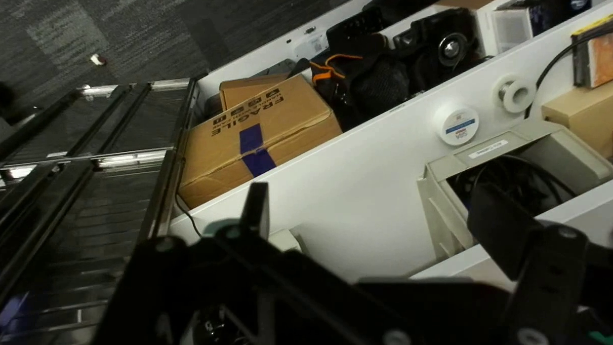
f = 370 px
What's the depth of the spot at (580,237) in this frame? 0.116 m
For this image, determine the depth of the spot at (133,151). 0.778 m
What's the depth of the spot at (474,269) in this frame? 0.333 m
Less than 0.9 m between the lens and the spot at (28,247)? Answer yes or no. yes
